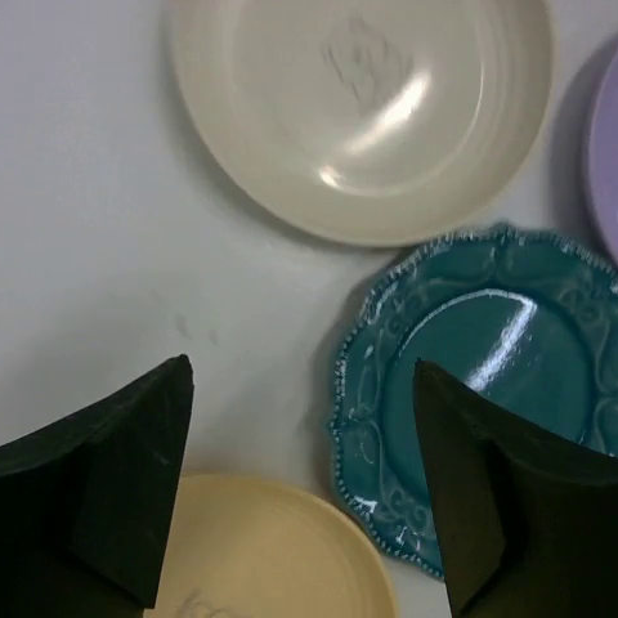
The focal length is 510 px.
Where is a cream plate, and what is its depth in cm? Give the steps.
Position in the image: (372, 119)
Opposite edges: (195, 122), (541, 122)
Apparent span = 541 - 195 = 346 px
Actual span ~ 18.4 cm
Distance from the camera = focal length * actual span / apparent span = 510 * 18.4 / 346 = 27.1 cm
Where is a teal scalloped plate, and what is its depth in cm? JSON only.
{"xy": [519, 312], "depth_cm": 29.1}
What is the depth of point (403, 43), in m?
0.270
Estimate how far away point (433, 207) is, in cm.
27.8
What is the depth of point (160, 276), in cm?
25.8
